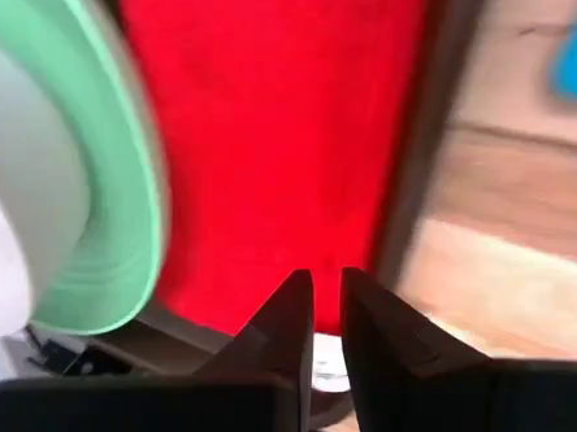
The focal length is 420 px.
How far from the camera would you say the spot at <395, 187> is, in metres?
0.152 metres
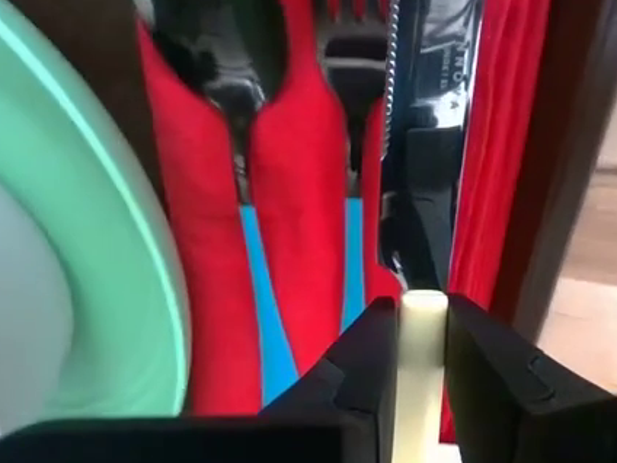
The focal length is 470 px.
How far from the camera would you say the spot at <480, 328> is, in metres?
0.080 metres
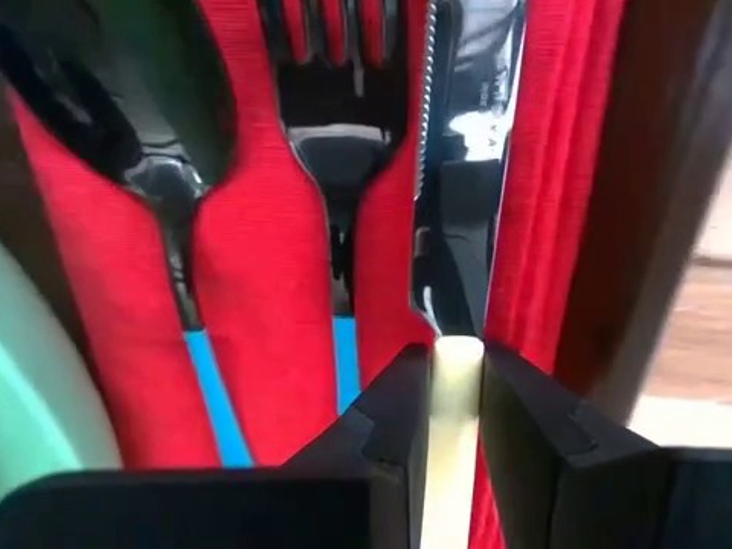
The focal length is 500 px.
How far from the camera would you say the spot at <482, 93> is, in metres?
0.083 metres
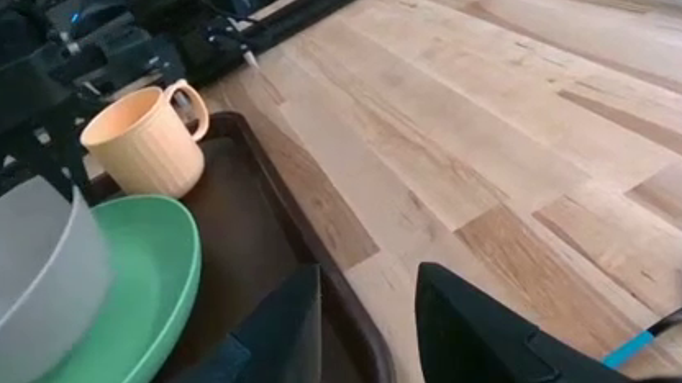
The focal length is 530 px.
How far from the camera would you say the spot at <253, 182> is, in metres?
0.481 metres
